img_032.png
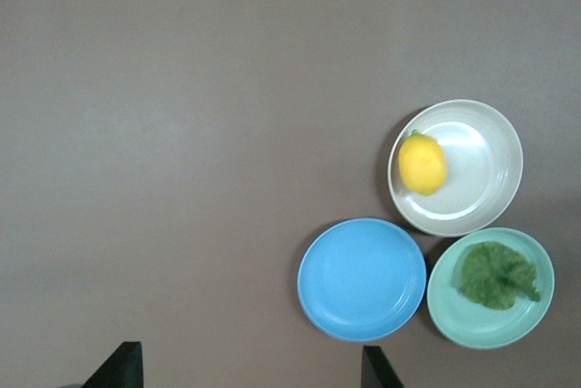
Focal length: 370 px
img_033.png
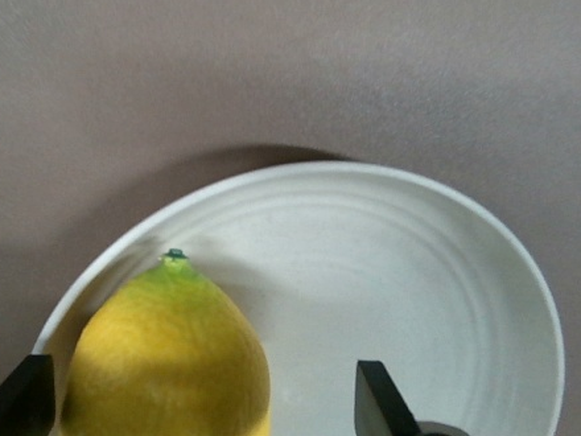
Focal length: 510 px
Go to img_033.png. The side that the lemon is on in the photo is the left.
